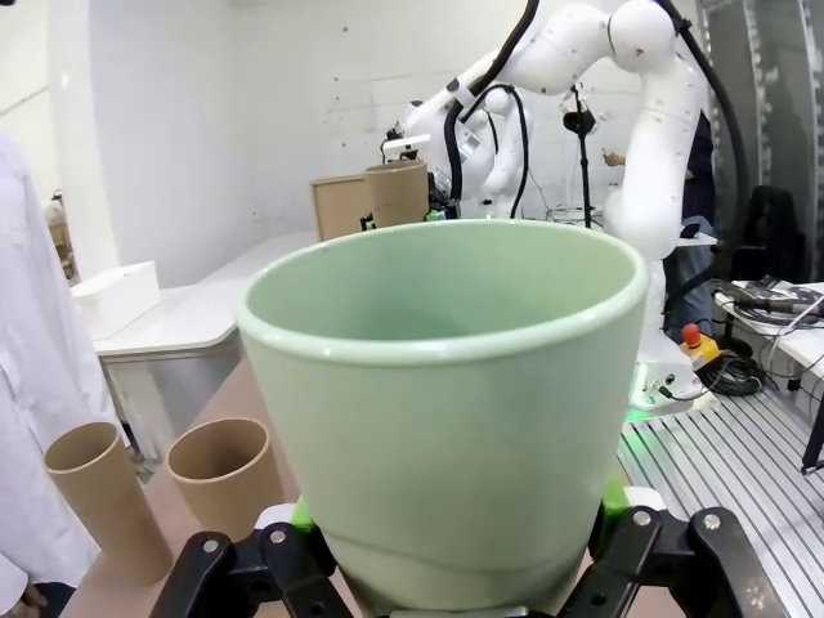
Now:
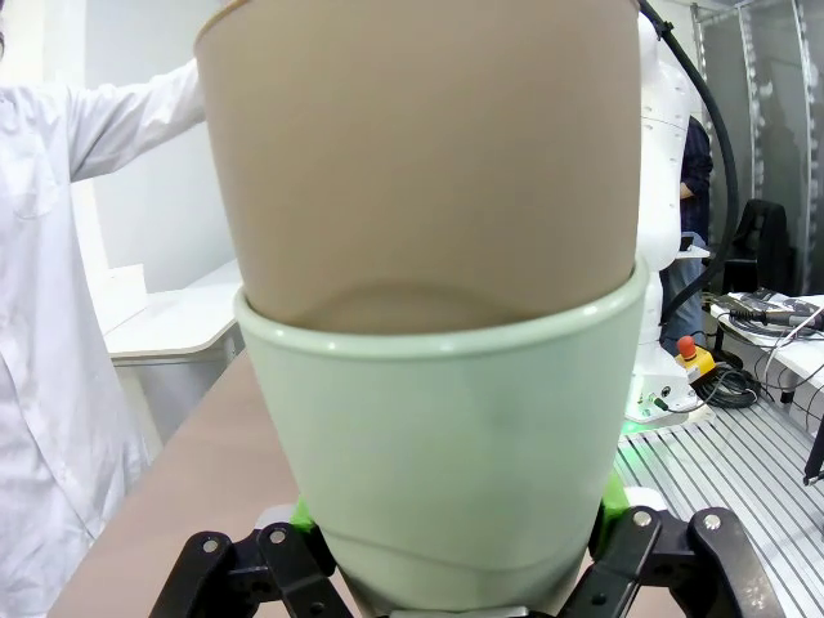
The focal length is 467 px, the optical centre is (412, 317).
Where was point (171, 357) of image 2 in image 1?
[185, 351]
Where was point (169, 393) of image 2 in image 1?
[183, 387]
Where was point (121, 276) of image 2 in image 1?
[133, 273]
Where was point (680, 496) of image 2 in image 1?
[683, 483]
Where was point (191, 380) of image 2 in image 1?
[205, 374]
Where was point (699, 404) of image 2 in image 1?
[704, 392]
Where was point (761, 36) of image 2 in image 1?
[766, 22]
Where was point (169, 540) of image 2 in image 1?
[186, 529]
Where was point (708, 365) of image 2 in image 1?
[713, 352]
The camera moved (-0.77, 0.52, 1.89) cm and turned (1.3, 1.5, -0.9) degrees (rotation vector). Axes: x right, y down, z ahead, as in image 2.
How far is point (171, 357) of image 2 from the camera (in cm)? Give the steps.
Same point in image 1: (185, 351)
Lens distortion: too large to triangulate
Depth ≈ 103.4 cm
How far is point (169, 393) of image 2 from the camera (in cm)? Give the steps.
Same point in image 1: (183, 387)
Lens distortion: too large to triangulate
Depth ≈ 211.4 cm
